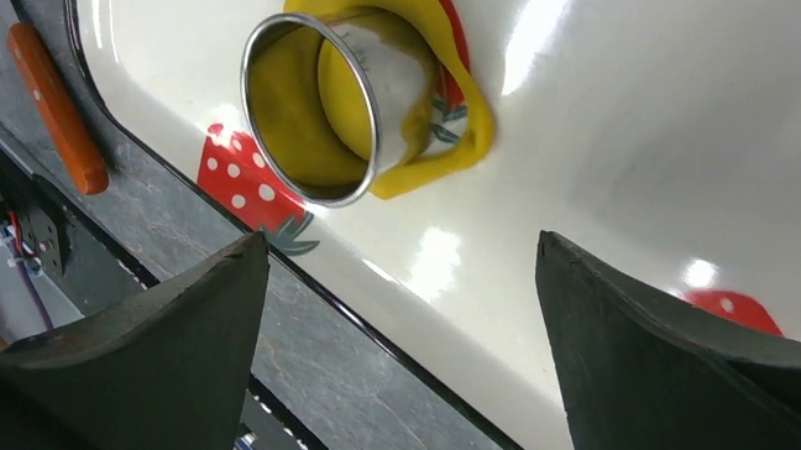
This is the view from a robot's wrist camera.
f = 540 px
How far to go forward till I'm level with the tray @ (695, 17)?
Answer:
2.9 cm
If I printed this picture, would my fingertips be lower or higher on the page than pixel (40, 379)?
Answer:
higher
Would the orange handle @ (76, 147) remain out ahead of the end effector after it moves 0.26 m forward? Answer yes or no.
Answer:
no
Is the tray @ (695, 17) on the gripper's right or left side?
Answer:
right
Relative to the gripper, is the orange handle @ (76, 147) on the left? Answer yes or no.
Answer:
yes
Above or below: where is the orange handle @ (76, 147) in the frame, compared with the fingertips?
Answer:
above
